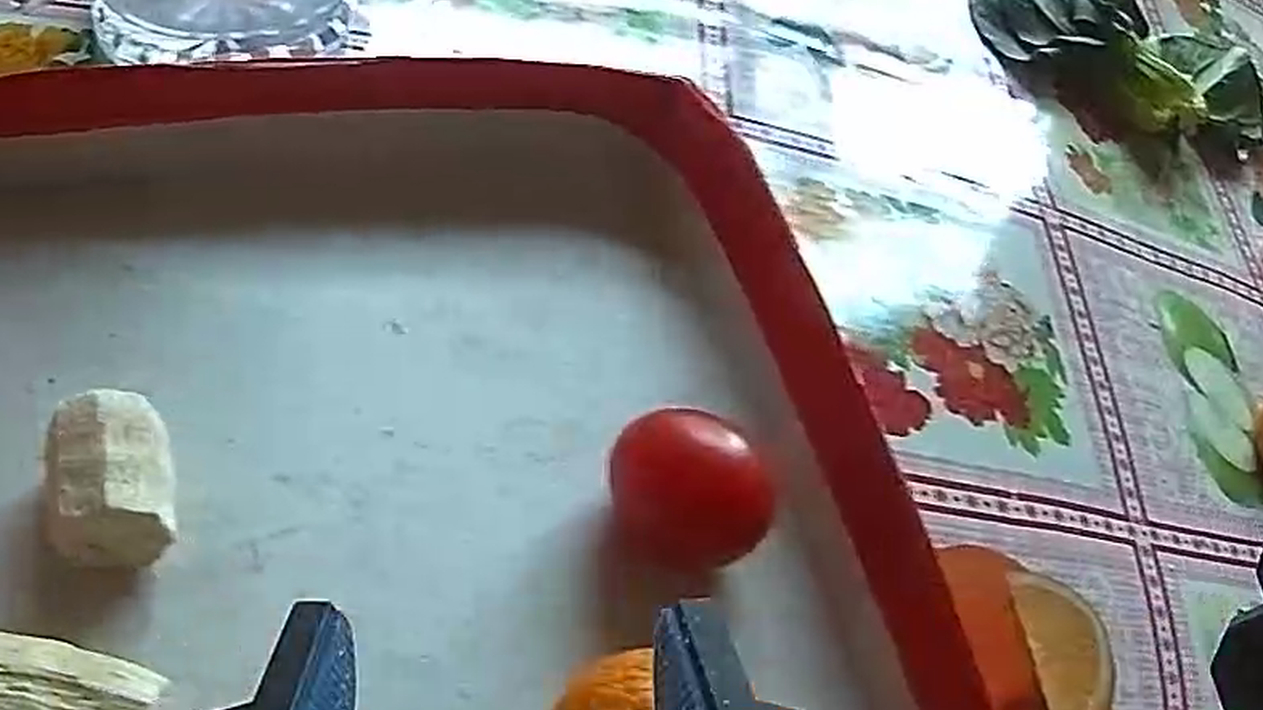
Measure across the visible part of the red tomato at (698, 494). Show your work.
True size: about 3.3 cm
Endpoints: (609, 494), (776, 494)
Apparent size = 776 - 609 = 167 px
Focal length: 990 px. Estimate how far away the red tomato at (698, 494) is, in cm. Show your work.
Distance = focal length * true size / apparent size = 990 * 3.3 / 167 = 19.6 cm
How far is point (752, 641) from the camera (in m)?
0.19
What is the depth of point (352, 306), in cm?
22.0
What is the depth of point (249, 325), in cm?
21.1
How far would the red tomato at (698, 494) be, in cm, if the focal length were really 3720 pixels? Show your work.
Distance = focal length * true size / apparent size = 3720 * 3.3 / 167 = 73.5 cm
